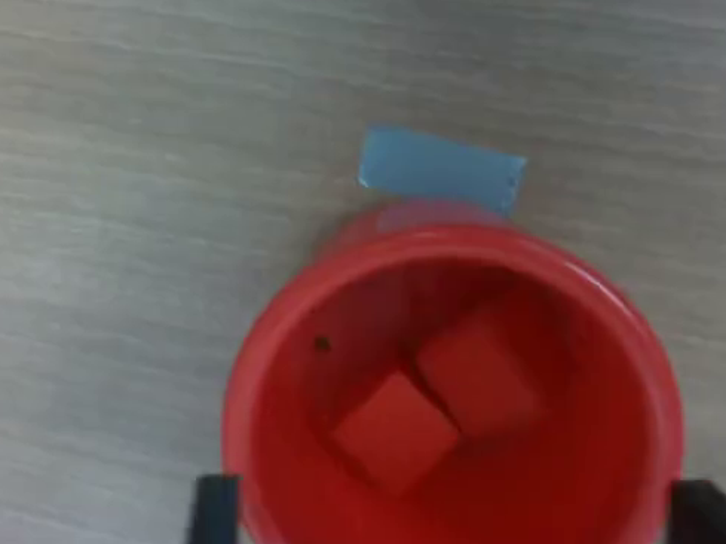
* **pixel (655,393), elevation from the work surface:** 8 centimeters
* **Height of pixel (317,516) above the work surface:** 6 centimeters
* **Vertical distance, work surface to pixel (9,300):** 0 centimeters
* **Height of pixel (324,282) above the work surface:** 7 centimeters
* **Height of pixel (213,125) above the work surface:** 0 centimeters
